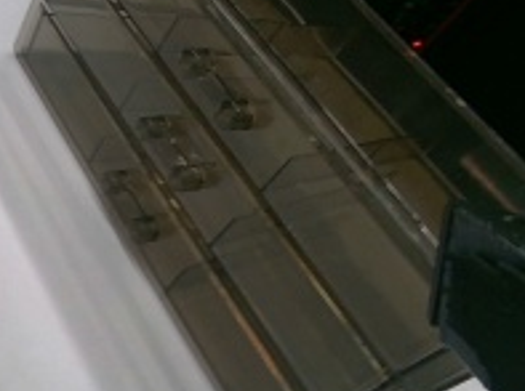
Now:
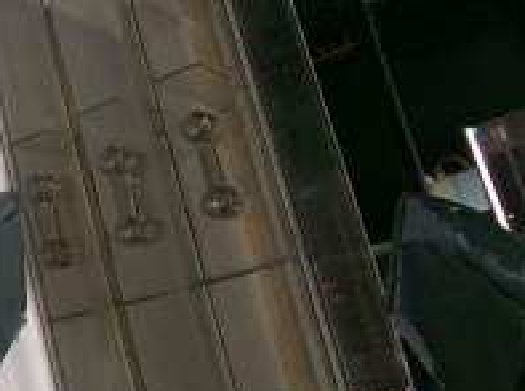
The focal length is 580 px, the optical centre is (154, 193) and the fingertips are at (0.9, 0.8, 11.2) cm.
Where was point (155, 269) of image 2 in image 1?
[224, 207]
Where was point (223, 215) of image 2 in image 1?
[242, 124]
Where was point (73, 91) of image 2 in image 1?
[110, 95]
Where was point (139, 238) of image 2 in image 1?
[191, 181]
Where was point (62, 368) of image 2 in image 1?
[191, 330]
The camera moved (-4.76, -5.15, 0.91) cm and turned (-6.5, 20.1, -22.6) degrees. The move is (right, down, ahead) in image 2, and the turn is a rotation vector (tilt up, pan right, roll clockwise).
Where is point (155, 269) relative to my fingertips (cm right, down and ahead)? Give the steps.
Match in image 1: (224, 207)
Lens distortion: small
Without the rotation = (224, 207) rotated by (6.5, -20.1, 22.6) degrees = (25, 127)
Disparity in y = 127 - 269 = -142 px
Pixels from centre = 127 - 193 = -66 px
Depth = (focal length · move down - pixels from centre · move ahead) / disparity = (580 · (-5.15) - (-66) · 0.91) / (-142) = (-2987 - (-60.06)) / (-142) = -2926.94 / (-142) = 20.6 cm
Right of the camera = (x - centre x) · depth / focal length = (155 - 154) · 20.6 / 580 = 0.0 cm
Down from the camera = (y - centre y) · depth / focal length = (269 - 193) · 20.6 / 580 = 2.7 cm
Offset = (right, down, depth) - fingertips = (0.0, 2.7, 20.6) - (0.9, 0.8, 11.2) = (-0.9, 1.9, 9.4) cm
Between the fingers? no
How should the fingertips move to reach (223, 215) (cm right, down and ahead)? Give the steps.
Match in image 1: (242, 124)
Lens distortion: small
Without the rotation = (242, 124) rotated by (6.5, -20.1, 22.6) degrees = (75, 57)
Disparity in y = 57 - 215 = -158 px
Pixels from centre = 57 - 193 = -136 px
Depth = (focal length · move down - pixels from centre · move ahead) / disparity = (580 · (-5.15) - (-136) · 0.91) / (-158) = (-2987 - (-123.76)) / (-158) = -2863.24 / (-158) = 18.1 cm
Right of the camera = (x - centre x) · depth / focal length = (223 - 154) · 18.1 / 580 = 2.2 cm
Down from the camera = (y - centre y) · depth / focal length = (215 - 193) · 18.1 / 580 = 0.7 cm
Offset = (right, down, depth) - fingertips = (2.2, 0.7, 18.1) - (0.9, 0.8, 11.2) = (1.3, -0.1, 6.9) cm
Between the fingers? no
